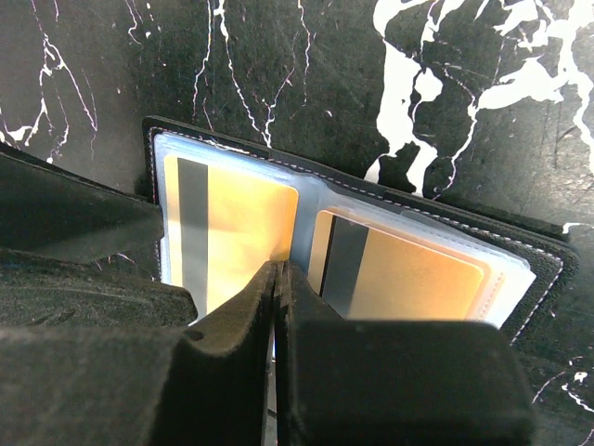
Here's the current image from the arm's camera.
Lateral shift needed to align the end effector with the card holder @ x=551, y=259? [centimeters] Return JSON. Use signs: + is right.
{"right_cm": 8.4}

How far does the card holder @ x=551, y=259 lie from the point of view of this shot? [centimeters] Return JSON.
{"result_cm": 10.9}

